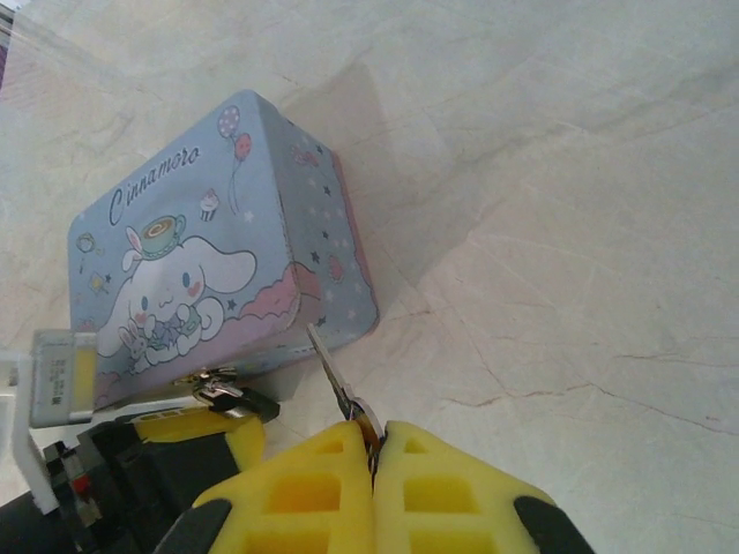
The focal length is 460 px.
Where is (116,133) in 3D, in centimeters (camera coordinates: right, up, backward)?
(-23.8, 14.0, -43.2)

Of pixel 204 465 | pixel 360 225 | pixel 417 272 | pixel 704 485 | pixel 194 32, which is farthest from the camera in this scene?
pixel 194 32

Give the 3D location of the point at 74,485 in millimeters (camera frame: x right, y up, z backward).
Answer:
(-127, -91, -197)

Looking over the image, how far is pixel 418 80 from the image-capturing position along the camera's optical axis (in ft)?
0.868

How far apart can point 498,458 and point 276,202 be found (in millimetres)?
155

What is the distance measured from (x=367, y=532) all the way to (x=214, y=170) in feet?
0.668

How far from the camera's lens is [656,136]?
196mm

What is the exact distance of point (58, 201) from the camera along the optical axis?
46.9 cm

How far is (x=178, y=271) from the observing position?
0.231 meters

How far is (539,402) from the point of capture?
20.3 centimetres

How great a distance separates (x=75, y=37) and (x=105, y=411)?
47.6cm

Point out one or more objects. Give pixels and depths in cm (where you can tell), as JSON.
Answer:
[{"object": "key", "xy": [335, 372]}, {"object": "pastel cartoon-printed tin", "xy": [208, 266], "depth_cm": 22.0}, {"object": "padlock", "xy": [217, 389], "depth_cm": 25.4}]

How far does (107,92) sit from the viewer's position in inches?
17.82

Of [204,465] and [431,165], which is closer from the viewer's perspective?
[204,465]

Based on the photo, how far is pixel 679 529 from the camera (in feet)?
0.560

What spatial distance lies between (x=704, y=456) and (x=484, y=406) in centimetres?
8.5

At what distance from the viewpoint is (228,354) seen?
20.5cm

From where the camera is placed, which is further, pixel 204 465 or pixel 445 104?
pixel 445 104
